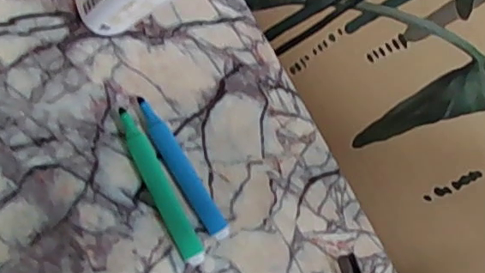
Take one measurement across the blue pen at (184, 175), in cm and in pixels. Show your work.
Physical span: about 12.3 cm
Opposite edges: (137, 97), (223, 238)
Span in the image = sqrt((223 - 137)^2 + (238 - 97)^2) = 165 px
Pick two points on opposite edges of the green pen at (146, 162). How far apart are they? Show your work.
Physical span: about 12.3 cm
Opposite edges: (119, 108), (198, 263)
Span in the image = sqrt((198 - 119)^2 + (263 - 108)^2) = 174 px
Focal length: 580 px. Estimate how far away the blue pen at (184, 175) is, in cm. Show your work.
Distance = focal length * physical span / span in the image = 580 * 12.3 / 165 = 43.2 cm
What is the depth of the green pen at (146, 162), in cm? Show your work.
Distance = focal length * physical span / span in the image = 580 * 12.3 / 174 = 41.0 cm
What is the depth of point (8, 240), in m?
0.281
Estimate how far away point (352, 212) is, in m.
0.665
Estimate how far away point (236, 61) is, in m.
0.587
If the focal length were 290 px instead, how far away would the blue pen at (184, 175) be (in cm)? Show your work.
Distance = focal length * physical span / span in the image = 290 * 12.3 / 165 = 21.6 cm
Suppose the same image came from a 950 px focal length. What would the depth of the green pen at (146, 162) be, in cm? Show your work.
Distance = focal length * physical span / span in the image = 950 * 12.3 / 174 = 67.2 cm
